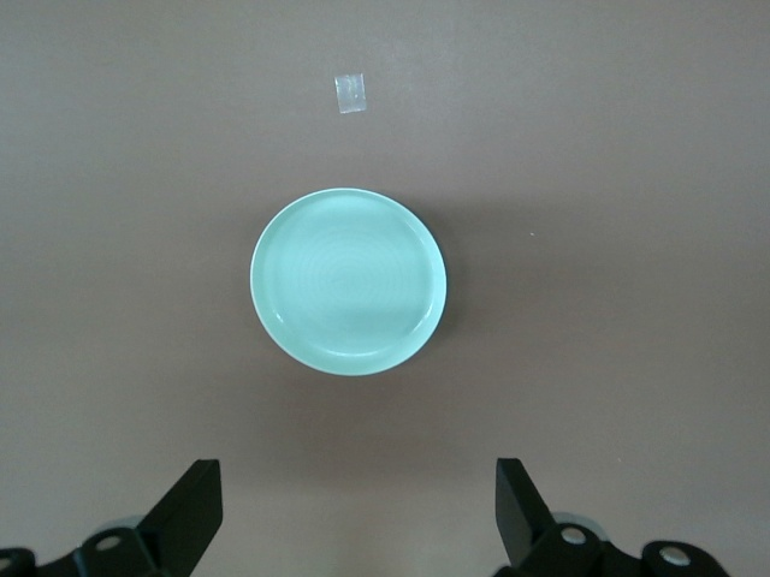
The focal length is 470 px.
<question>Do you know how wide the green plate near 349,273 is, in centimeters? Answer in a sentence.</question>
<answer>From the image, the width of the green plate near 349,273 is estimated at 18.3 centimeters.</answer>
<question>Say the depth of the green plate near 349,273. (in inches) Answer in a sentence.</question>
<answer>The green plate near 349,273 lies at roughly 17.7 inches from the camera.</answer>
